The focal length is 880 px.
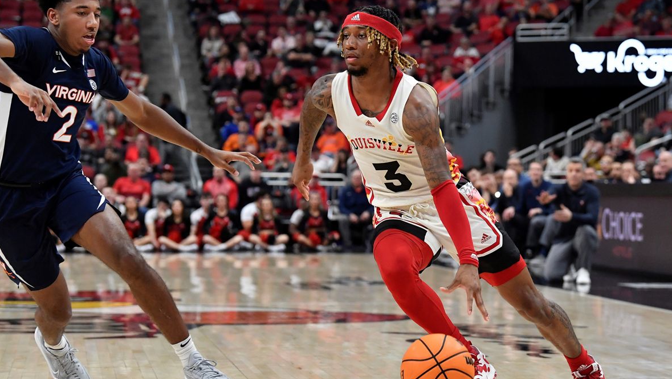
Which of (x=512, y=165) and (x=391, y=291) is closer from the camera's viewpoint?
(x=391, y=291)

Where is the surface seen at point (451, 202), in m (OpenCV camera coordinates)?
(0.52, 0.06, 3.99)

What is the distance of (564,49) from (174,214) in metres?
8.87

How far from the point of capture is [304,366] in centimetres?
554

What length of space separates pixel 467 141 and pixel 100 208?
49.5 ft

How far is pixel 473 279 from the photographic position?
3.74 meters

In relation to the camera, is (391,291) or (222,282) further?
(222,282)

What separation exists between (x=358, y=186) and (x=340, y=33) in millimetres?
11221

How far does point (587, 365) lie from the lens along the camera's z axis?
4.55 metres

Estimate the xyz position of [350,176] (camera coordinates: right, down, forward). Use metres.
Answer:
(0.27, -0.25, 16.61)

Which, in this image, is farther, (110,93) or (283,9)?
(283,9)

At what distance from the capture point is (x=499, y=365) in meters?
5.61

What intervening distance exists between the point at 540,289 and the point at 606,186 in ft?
9.81

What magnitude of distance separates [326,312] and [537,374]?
9.95ft

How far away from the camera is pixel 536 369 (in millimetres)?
5497

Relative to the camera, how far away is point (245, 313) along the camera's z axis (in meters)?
7.96

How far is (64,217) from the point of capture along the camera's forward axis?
442 centimetres

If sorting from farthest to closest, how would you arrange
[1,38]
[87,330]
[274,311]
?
[274,311]
[87,330]
[1,38]

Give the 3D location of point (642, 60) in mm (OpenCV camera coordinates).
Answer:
(6454, -2705, 18571)

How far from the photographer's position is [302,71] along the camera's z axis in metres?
20.2

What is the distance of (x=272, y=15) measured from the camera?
2241cm

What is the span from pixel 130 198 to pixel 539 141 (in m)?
9.64

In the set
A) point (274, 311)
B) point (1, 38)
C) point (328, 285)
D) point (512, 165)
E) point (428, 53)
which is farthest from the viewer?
point (428, 53)
